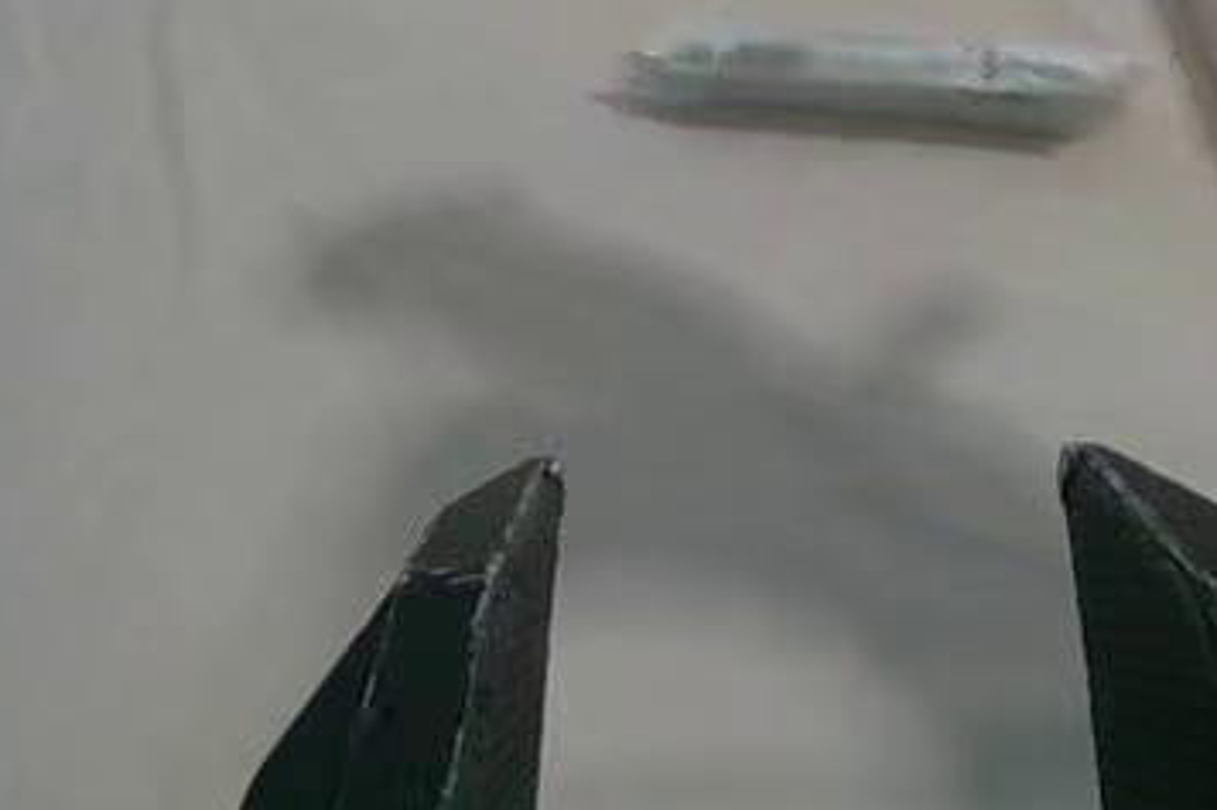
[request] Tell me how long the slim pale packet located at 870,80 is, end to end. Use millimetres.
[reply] Estimated 144 mm.
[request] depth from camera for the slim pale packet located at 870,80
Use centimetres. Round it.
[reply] I'd say 41 cm.
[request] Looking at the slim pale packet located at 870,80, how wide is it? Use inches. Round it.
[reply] About 1 in, judging by the image.
